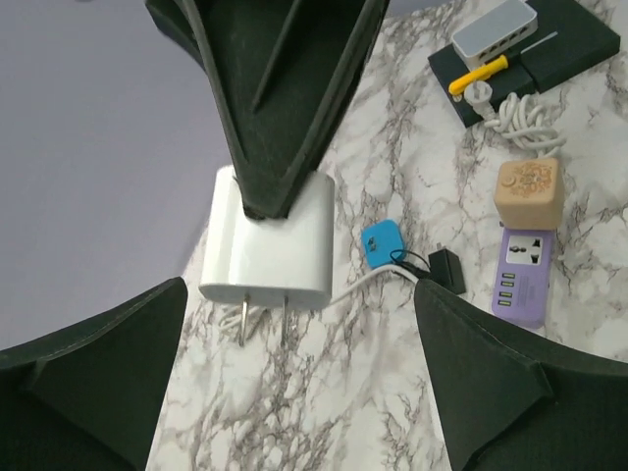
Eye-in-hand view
Question: Is the tan cube socket on the left or right of the gripper as seen in the photo?
Answer: Right.

Question: how much do we shift the wrist sideways to center the fingers on the purple power strip
Measure in meters.
Answer: Right: 0.227 metres.

Question: Tell me whether the jaws would still fall short of the purple power strip once pushed 0.3 metres along their axis.
Answer: No.

Question: How far forward until the jaws are level with the tan cube socket (meters)?
Answer: 0.205 metres.

